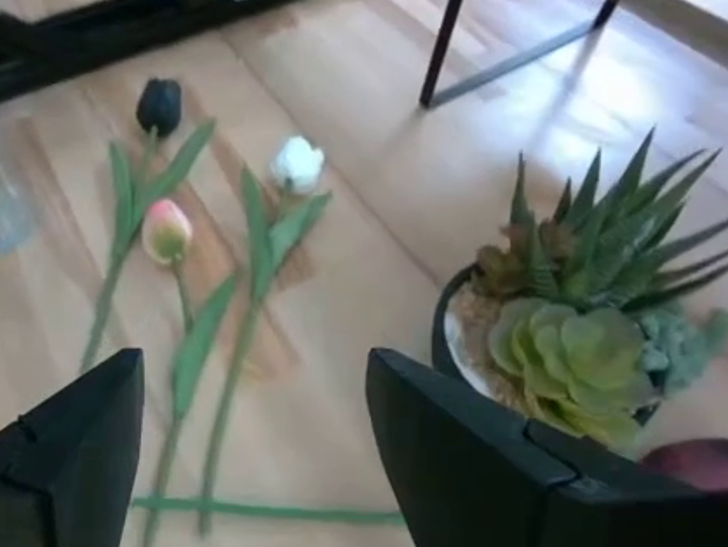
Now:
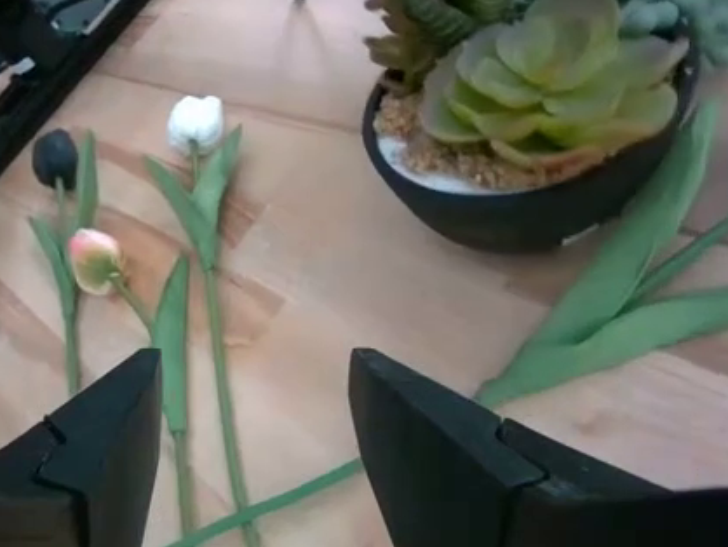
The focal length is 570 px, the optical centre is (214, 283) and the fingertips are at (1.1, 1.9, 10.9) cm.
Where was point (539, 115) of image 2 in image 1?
[562, 392]
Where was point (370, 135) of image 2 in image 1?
[443, 306]
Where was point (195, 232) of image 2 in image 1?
[259, 264]
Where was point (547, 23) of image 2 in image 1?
[598, 331]
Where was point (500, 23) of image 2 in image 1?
[573, 308]
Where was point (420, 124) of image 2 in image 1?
[486, 337]
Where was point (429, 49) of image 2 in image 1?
[519, 284]
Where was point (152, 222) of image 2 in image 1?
[219, 220]
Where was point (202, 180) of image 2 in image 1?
[284, 222]
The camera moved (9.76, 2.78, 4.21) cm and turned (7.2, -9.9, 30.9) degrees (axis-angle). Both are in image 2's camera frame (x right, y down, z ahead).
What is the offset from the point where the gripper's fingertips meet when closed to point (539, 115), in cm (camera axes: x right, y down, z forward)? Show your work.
In image 1: (562, 392)
Lens distortion: small
Corrected for the turn = (562, 392) rotated by (-7.2, 9.9, -30.9) degrees = (745, 229)
Disparity in x = 745 - 539 = 206 px
Pixels from centre = 745 - 214 = 531 px
Depth = (focal length · move right - pixels from centre · move ahead) / disparity = (570 · 9.76 - 531 · 4.21) / 206 = (5563.2 - 2235.51) / 206 = 3327.69 / 206 = 16.2 cm
Right of the camera = (x - centre x) · depth / focal length = (539 - 214) · 16.2 / 570 = 9.2 cm
Down from the camera = (y - centre y) · depth / focal length = (115 - 283) · 16.2 / 570 = -4.8 cm
Offset = (right, down, depth) - fingertips = (9.2, -4.8, 16.2) - (1.1, 1.9, 10.9) = (8.1, -6.7, 5.3) cm
Between the fingers? no
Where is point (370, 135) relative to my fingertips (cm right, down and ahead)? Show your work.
In image 1: (443, 306)
Lens distortion: small
Corrected for the turn = (443, 306) rotated by (-7.2, 9.9, -30.9) degrees = (559, 220)
Disparity in x = 559 - 370 = 189 px
Pixels from centre = 559 - 214 = 345 px
Depth = (focal length · move right - pixels from centre · move ahead) / disparity = (570 · 9.76 - 345 · 4.21) / 189 = (5563.2 - 1452.45) / 189 = 4110.75 / 189 = 21.8 cm
Right of the camera = (x - centre x) · depth / focal length = (370 - 214) · 21.8 / 570 = 6.0 cm
Down from the camera = (y - centre y) · depth / focal length = (135 - 283) · 21.8 / 570 = -5.7 cm
Offset = (right, down, depth) - fingertips = (6.0, -5.7, 21.8) - (1.1, 1.9, 10.9) = (4.9, -7.6, 10.9) cm
Between the fingers? no
